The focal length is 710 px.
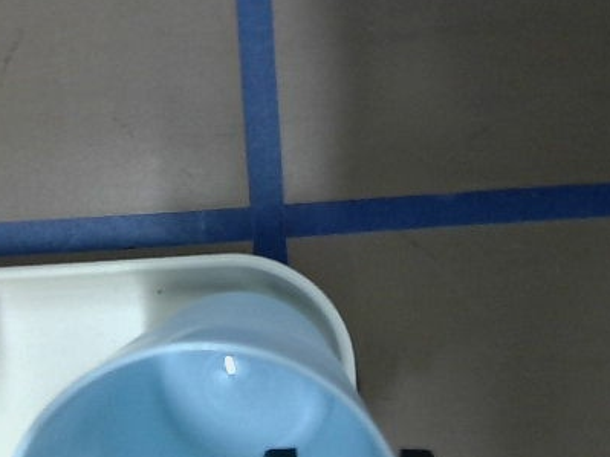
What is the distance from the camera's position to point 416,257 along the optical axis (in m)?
0.210

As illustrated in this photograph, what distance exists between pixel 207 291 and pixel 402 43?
0.090 metres

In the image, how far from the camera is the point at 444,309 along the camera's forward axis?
0.212 m

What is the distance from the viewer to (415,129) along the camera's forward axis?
0.668 ft

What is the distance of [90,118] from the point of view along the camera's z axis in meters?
0.202

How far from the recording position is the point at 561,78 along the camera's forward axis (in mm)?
202

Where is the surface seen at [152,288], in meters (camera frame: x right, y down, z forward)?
(-0.045, 0.017, 0.206)

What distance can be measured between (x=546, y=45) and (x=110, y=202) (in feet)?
0.433

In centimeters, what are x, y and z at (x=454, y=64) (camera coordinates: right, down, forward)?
(4.2, -4.6, 20.1)

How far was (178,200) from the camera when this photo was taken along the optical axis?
0.206m

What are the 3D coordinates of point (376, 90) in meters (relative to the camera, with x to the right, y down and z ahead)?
(0.020, -0.039, 0.202)

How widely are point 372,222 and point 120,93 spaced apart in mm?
81

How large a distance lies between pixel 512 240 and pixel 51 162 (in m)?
0.136

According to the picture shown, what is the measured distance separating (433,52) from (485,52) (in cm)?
1.5

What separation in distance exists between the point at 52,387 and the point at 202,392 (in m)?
0.045

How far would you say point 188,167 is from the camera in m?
0.204

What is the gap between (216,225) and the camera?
20.7cm

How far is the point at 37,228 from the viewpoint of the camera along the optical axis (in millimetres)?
206
